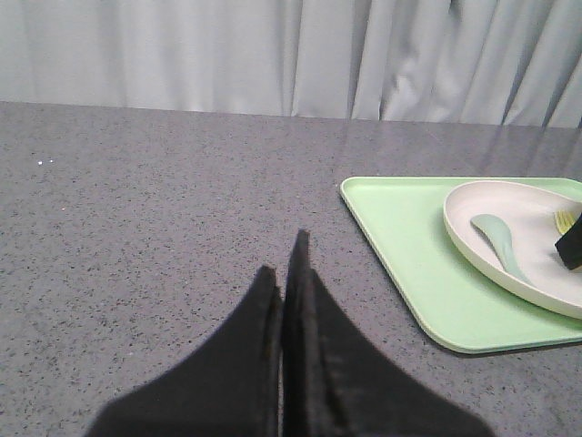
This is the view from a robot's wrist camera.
[INFO] camera-nearest of the spot at (x=1, y=283) and the spot at (x=127, y=215): the spot at (x=1, y=283)
[INFO] distance camera to the spot at (x=480, y=41): 0.754 m
[INFO] farther target (the spot at (x=372, y=50), the spot at (x=373, y=295)): the spot at (x=372, y=50)
[INFO] the spot at (x=267, y=254) camera distance: 0.426 m
[INFO] the spot at (x=319, y=309) depth from viewpoint: 0.094 m
[INFO] est. distance the spot at (x=480, y=41) to the spot at (x=372, y=50): 0.192 m
